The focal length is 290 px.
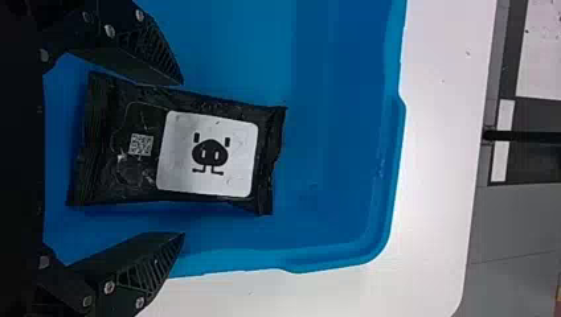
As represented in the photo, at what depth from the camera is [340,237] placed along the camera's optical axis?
0.214 m

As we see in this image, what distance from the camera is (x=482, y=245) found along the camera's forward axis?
1.480 m

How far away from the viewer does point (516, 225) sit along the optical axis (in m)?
1.552

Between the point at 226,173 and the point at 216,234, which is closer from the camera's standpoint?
the point at 216,234

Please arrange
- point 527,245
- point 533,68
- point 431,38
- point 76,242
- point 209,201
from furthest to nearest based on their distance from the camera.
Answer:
1. point 527,245
2. point 533,68
3. point 431,38
4. point 209,201
5. point 76,242

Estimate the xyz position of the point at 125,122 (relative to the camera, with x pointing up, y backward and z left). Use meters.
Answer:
(0.024, -0.190, 0.106)

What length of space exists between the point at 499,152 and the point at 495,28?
23.57 inches

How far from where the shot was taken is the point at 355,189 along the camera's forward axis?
8.83 inches

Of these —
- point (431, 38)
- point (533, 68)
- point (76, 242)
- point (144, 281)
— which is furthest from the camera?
point (533, 68)

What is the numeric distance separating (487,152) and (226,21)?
158.8cm

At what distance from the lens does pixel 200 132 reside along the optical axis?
20.5 centimetres

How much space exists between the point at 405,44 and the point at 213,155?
0.713ft

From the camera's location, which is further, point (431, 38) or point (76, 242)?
point (431, 38)

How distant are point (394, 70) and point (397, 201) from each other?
0.151 meters

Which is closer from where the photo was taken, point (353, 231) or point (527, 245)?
point (353, 231)

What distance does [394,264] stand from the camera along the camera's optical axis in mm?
310

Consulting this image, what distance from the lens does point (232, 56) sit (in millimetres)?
229

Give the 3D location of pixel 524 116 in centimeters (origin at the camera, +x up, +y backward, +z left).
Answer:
(20.9, -146.4, -123.5)

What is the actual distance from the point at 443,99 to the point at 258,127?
0.213 meters

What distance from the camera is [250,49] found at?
0.767ft

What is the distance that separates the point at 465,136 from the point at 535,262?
6.276 feet

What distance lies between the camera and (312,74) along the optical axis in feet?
0.827

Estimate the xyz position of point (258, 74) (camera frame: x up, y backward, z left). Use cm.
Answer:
(6.9, -23.8, 2.1)
